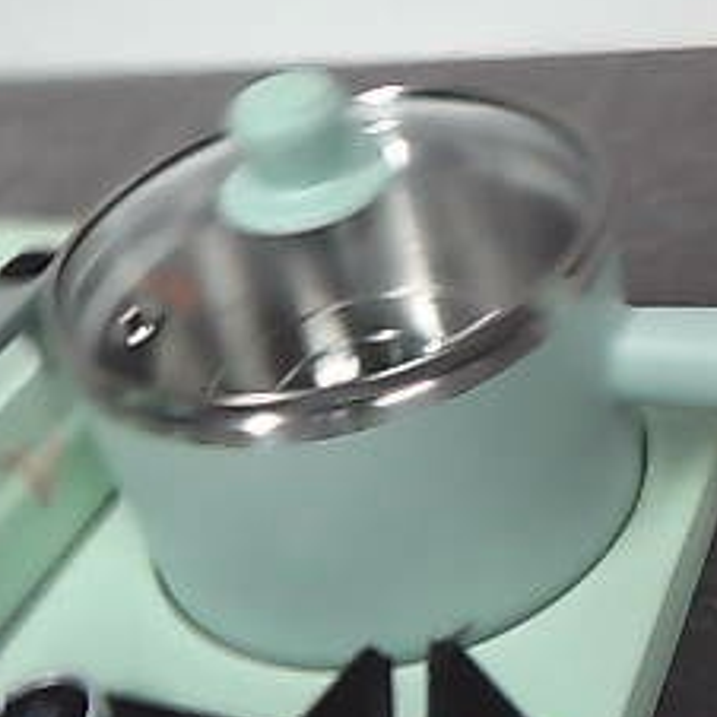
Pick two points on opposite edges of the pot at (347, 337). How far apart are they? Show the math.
True span ≈ 17.2 cm
Opposite edges: (295, 663), (494, 104)
Span in pixels = √((494 - 295)² + (663 - 104)²) = 593 px
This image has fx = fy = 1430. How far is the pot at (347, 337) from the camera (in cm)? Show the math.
Depth = focal length · true span / span in pixels = 1430 · 17.2 / 593 = 41.5 cm
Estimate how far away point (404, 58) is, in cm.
84.4
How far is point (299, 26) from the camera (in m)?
0.860
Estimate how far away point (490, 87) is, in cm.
78.2
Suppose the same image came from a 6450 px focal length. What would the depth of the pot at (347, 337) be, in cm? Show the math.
Depth = focal length · true span / span in pixels = 6450 · 17.2 / 593 = 187.1 cm
